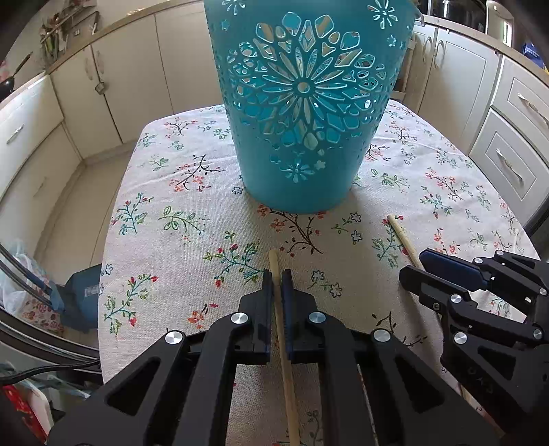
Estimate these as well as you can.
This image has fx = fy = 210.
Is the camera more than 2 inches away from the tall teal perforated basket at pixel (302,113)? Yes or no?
yes
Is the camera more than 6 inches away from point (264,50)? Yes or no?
no
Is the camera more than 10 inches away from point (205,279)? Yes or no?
no
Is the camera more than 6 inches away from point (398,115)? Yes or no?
yes
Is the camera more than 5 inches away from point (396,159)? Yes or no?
yes
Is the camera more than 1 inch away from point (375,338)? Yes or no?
yes
